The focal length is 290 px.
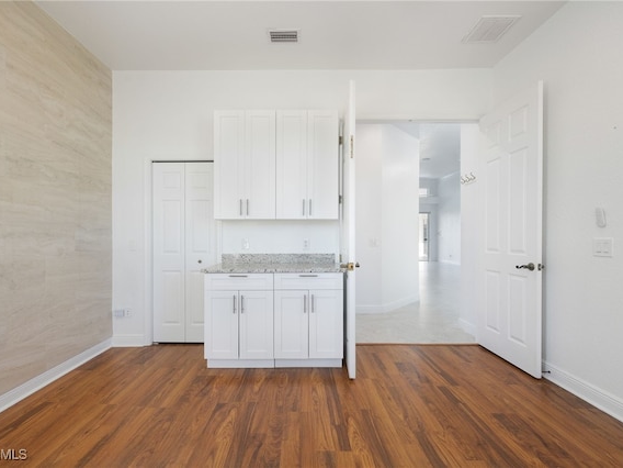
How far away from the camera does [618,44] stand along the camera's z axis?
81.5 inches

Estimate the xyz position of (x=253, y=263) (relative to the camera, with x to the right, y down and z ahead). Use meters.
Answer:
(-0.65, 0.33, 3.27)

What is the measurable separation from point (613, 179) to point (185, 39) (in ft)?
11.9

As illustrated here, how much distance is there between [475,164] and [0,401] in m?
4.84

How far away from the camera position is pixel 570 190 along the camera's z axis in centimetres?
242

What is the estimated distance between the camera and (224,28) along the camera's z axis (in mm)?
2575

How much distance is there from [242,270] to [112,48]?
2580 mm

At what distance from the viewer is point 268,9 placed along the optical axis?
93.7 inches

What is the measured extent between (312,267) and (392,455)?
1.57 meters

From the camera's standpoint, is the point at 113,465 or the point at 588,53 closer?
the point at 113,465

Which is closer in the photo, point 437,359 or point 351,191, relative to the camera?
point 351,191

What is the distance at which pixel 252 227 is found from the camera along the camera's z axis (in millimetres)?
3287

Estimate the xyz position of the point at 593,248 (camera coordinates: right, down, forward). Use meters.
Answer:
(2.08, 0.11, 2.23)

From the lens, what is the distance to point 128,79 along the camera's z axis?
10.7 ft

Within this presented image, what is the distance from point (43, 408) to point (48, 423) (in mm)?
258

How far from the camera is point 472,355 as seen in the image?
3074 millimetres

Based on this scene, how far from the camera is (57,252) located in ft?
8.20

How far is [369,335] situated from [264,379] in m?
1.58

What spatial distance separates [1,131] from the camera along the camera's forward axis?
2.01 meters

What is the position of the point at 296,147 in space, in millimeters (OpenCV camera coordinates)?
(-155, -876, 2983)

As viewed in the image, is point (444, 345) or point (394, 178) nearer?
point (444, 345)

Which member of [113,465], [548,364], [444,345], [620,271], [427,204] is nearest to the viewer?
[113,465]

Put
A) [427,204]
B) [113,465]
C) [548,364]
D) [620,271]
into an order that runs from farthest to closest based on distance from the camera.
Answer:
[427,204] > [548,364] > [620,271] > [113,465]
